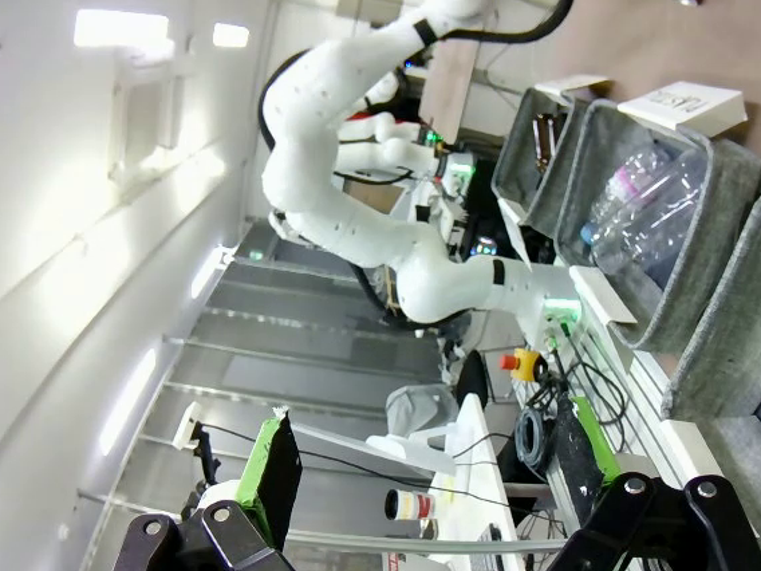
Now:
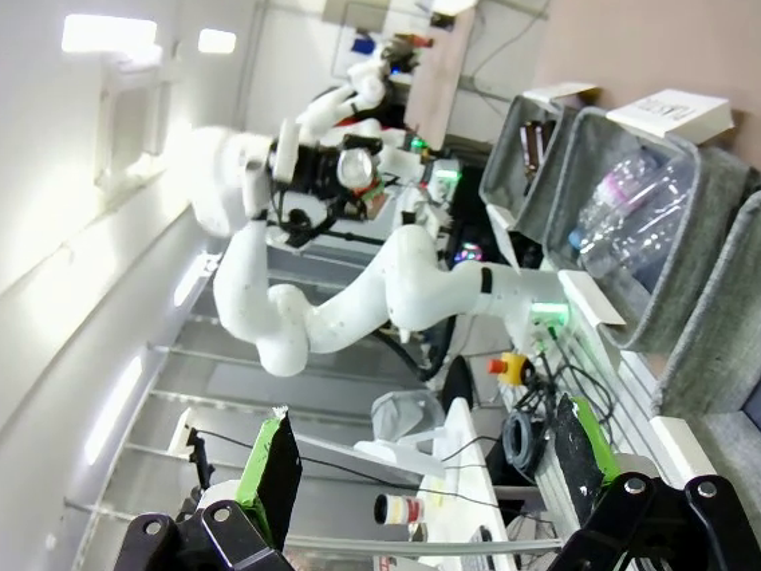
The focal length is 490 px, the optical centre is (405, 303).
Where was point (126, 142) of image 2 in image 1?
[140, 136]
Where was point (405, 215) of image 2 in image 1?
[419, 209]
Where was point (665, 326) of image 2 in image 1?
[676, 325]
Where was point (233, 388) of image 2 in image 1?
[249, 380]
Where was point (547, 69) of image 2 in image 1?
[559, 61]
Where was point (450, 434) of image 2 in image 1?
[462, 431]
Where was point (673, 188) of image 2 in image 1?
[685, 182]
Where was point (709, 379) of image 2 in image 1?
[721, 382]
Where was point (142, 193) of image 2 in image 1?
[157, 186]
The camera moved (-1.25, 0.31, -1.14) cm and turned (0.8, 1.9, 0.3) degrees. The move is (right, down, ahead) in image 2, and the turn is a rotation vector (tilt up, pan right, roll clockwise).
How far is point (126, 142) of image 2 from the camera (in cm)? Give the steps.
Match in image 1: (140, 136)
Lens distortion: too large to triangulate
Depth by eye ~ 260.2 cm
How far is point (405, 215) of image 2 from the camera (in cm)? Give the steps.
Match in image 1: (419, 209)
Lens distortion: small
With the camera's turn undone = (419, 209) rotated by (-0.8, -1.9, -0.3) degrees = (402, 216)
Shift in x = 402 - 405 = -3 px, too small to triangulate
Depth by eye ~ 221.7 cm
